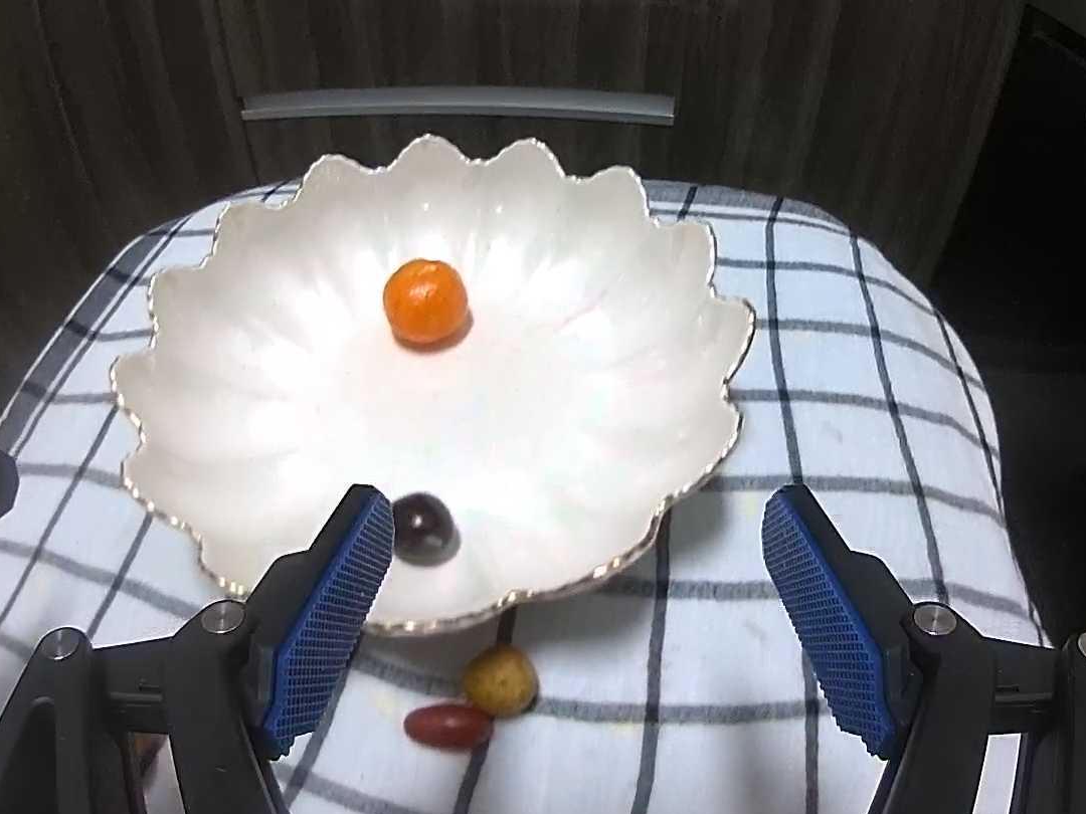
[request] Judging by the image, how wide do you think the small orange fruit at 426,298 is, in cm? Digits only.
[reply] 4.3
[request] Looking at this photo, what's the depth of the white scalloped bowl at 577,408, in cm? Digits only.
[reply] 29.7
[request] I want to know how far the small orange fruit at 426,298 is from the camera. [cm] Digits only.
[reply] 30.4
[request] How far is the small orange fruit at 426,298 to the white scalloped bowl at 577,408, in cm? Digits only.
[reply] 9.2
